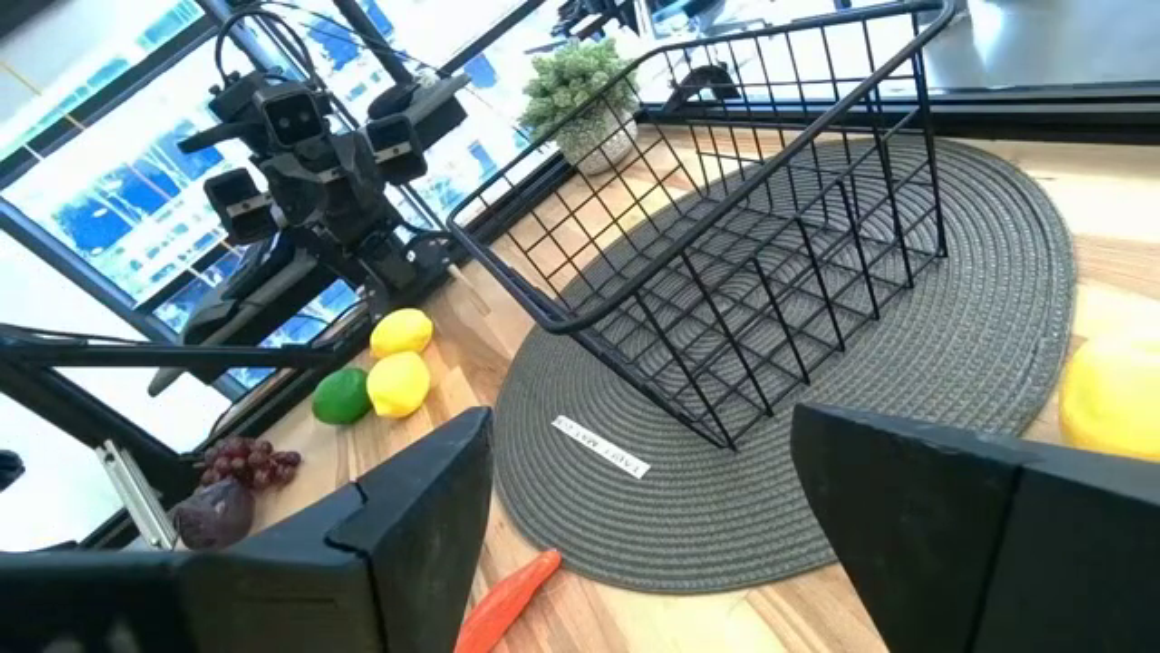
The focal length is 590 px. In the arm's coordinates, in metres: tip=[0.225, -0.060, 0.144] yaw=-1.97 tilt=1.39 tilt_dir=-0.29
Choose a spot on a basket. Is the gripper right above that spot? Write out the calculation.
Basket: pixel (711, 260)
Where the gripper would land: below the image
Offset right in the image: about 0.005 m
Offset up in the image: about 0.316 m
Image right, in the arm's axes = (cos(yaw), sin(yaw)) = (cos(-1.97), sin(-1.97)) = (-0.389, -0.921)
Image up, in the arm's axes = (-sin(yaw), cos(yaw)) = (0.921, -0.389)
Move = offset right * image right + offset up * image up = 0.005 * (-0.389, -0.921) + 0.316 * (0.921, -0.389) = (0.289, -0.128) m
New position = tip + move = (0.225, -0.060) + (0.289, -0.128) = (0.514, -0.188) m
Distance to move = sqrt(0.289^2 + (-0.128)^2) = 0.316 m
Lined up (within 0.02 m)? 0.316 >= 0.02, so no
